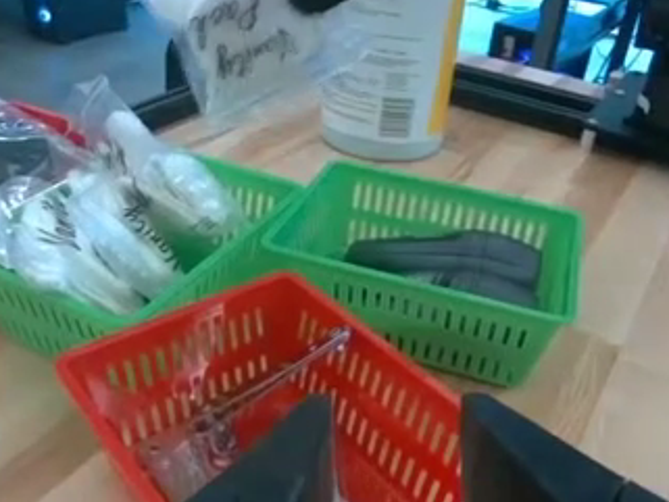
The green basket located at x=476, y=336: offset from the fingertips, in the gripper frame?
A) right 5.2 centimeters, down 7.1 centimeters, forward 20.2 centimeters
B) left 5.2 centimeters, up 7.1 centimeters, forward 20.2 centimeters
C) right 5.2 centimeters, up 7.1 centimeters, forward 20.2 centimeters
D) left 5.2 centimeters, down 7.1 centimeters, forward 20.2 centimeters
A
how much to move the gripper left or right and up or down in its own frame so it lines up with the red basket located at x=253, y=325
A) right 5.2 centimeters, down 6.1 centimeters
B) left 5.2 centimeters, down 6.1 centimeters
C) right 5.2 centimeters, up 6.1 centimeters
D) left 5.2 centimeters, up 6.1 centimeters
B
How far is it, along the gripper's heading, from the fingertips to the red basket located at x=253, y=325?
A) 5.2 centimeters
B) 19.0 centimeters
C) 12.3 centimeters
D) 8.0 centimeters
B
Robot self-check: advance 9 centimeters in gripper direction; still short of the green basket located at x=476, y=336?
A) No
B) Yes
B
